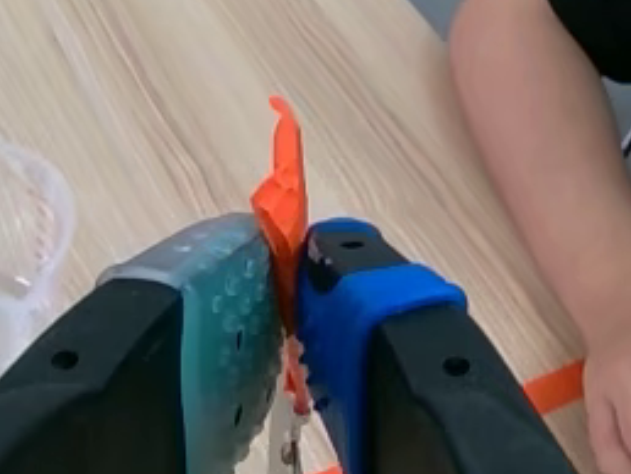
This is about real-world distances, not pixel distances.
- spatial distance the spot at pixel (147, 304) to the spot at pixel (64, 265): 42.5cm.
- the spot at pixel (64, 265) camera range: 50.9cm.
- the spot at pixel (358, 399) vs the spot at pixel (223, 103) closest: The spot at pixel (358, 399).
- the spot at pixel (223, 103) ↔ the spot at pixel (490, 238) distance: 18.6cm.
- closer to viewer the spot at pixel (470, 98) vs the spot at pixel (147, 304): The spot at pixel (147, 304).
- distance between the spot at pixel (358, 399) and the spot at pixel (470, 98): 52.7cm.
